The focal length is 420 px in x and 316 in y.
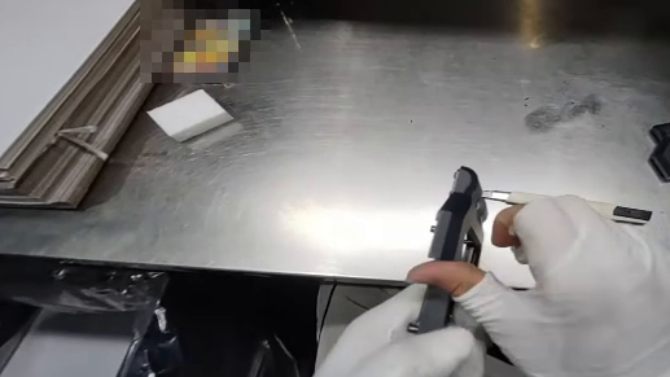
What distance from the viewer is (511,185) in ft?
1.166

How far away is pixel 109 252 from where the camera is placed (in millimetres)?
457

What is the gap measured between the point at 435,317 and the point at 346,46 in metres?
0.443

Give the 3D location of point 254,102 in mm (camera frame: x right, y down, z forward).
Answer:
(-83, -126, 502)

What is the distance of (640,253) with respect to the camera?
0.157 metres

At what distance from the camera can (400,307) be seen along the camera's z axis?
0.726 feet

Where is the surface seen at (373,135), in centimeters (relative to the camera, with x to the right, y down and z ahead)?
(3.9, -7.0, 43.1)

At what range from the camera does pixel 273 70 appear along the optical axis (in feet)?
1.726

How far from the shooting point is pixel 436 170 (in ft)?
1.273

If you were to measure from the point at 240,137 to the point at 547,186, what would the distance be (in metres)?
0.316

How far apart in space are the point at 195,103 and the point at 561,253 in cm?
43.3

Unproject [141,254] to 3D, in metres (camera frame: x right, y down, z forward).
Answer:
(-0.160, 0.074, 0.446)

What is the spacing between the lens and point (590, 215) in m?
0.166

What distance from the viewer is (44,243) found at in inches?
18.84

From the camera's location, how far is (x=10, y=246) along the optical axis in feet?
1.592
